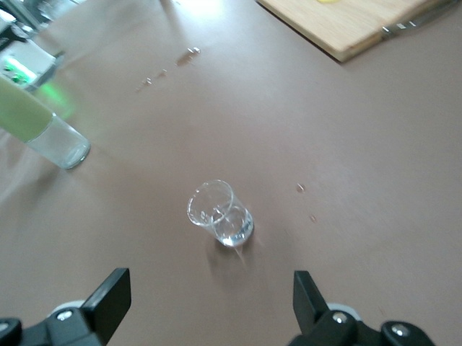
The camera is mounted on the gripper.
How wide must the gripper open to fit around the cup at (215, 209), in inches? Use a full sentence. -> The real width of the cup at (215, 209) is roughly 1.9 inches.
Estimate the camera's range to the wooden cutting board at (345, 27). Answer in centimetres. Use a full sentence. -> The wooden cutting board at (345, 27) appears at a camera distance of 39.6 centimetres.
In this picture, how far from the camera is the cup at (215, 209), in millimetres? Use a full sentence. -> The camera sees the cup at (215, 209) at a depth of 311 millimetres.
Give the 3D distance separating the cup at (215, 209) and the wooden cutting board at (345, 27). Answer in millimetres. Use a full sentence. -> The wooden cutting board at (345, 27) lies at a distance from the cup at (215, 209) of about 319 millimetres.
